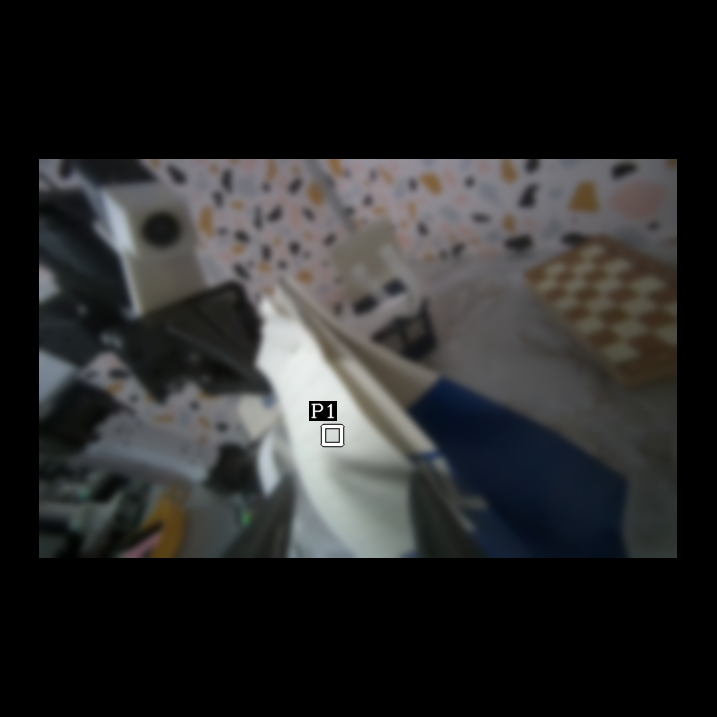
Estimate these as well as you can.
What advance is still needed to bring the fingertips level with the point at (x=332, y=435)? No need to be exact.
15 mm.
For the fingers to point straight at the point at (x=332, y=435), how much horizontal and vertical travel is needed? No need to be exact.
10 mm to the left / 11 mm up.
